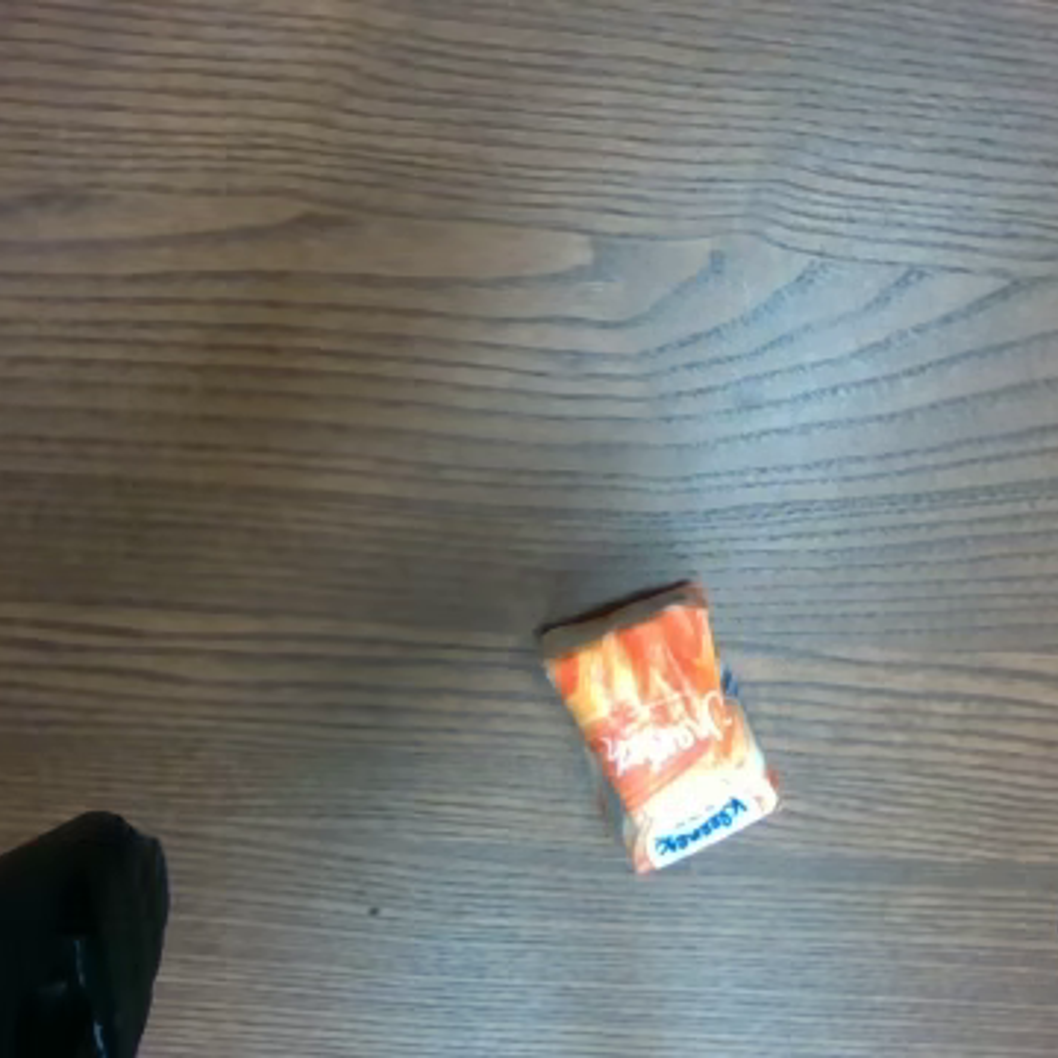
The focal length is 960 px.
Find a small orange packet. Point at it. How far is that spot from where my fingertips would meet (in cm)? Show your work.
Where the fingertips would meet: at (597, 870), depth ~ 9.5 cm
Small orange packet: at (633, 659), depth ~ 27.5 cm
Forward = object depth - fingertip depth = 27.5 - 9.5 = 18.0 cm
Right of the fingertips ~ 0.9 cm
Down from the fingertips ~ 0.3 cm
Straight-line distance = sqrt(forward**2 + right**2 + down**2) = sqrt(18.0**2 + 0.9**2 + 0.3**2) = 18.0 cm
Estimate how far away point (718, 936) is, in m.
0.322
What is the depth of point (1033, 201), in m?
0.295
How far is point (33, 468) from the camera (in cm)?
28.6
